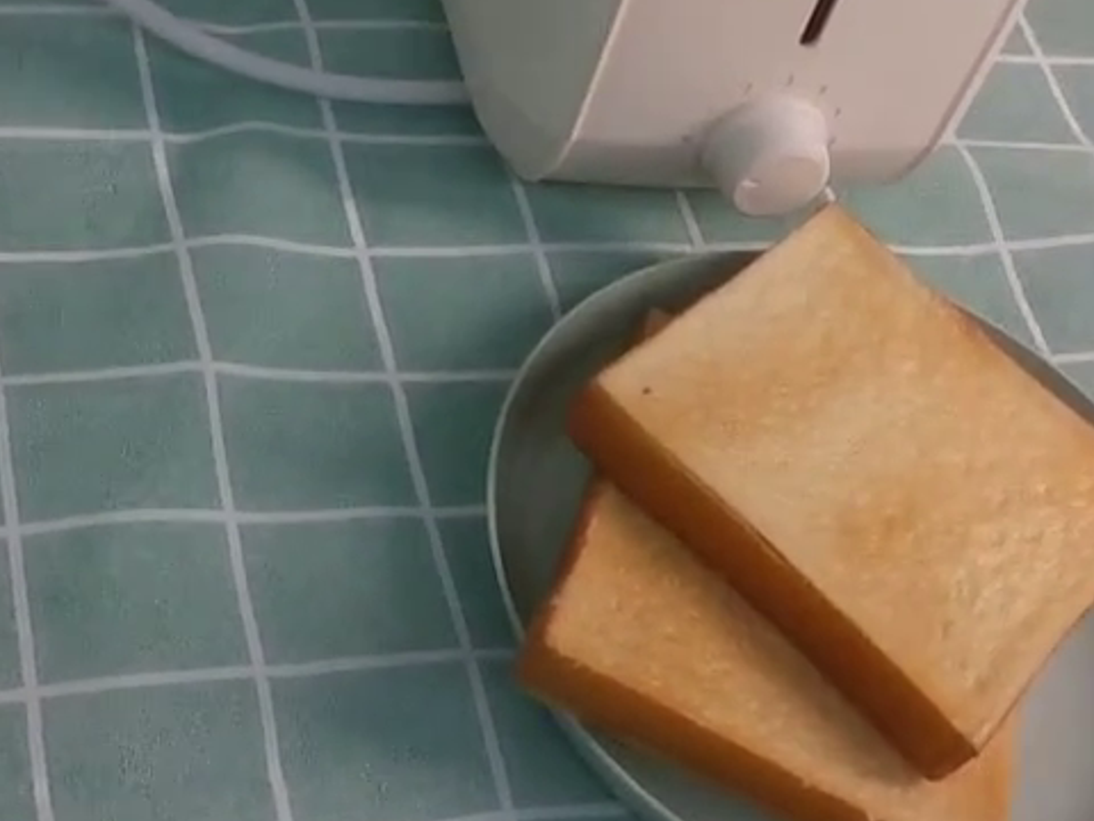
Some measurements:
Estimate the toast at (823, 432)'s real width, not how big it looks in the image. The span of the toast at (823, 432) from edge to edge is 10.9 centimetres.
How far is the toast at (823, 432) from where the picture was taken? The estimated depth of the toast at (823, 432) from the camera is 45.9 centimetres.
